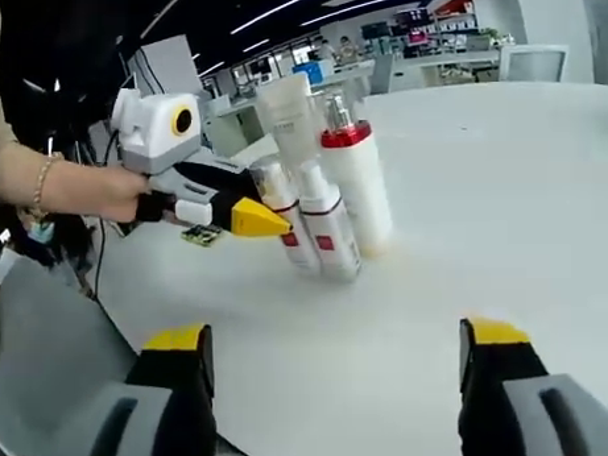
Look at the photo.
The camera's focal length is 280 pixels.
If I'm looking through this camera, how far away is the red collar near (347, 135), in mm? Roughly 210 mm from the viewpoint.
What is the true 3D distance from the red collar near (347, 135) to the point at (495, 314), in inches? ~7.2 in
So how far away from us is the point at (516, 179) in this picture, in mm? Approximately 277 mm.
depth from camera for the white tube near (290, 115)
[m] It's 0.236 m away.
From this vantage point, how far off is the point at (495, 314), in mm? About 165 mm from the camera.
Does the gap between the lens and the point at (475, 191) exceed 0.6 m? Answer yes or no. No.
